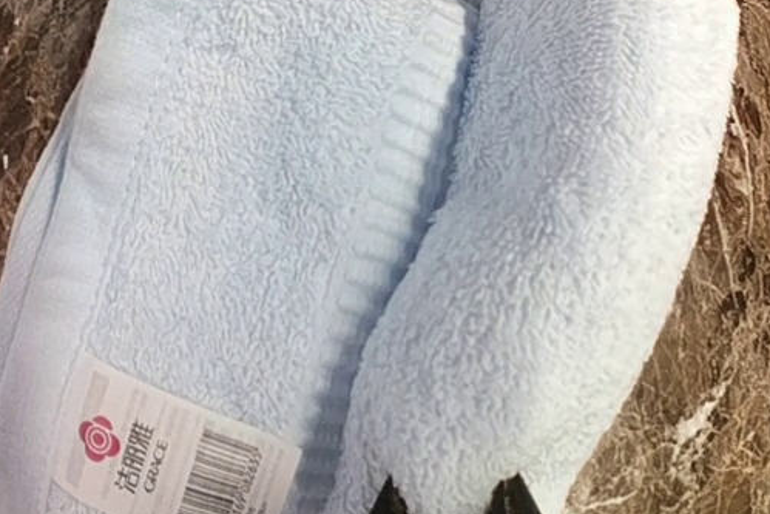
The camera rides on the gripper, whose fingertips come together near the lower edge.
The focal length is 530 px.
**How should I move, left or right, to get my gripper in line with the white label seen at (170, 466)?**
Left.

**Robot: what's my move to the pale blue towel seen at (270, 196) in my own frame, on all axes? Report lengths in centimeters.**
3.6 centimetres to the left, 4.9 centimetres up and 3.0 centimetres forward.

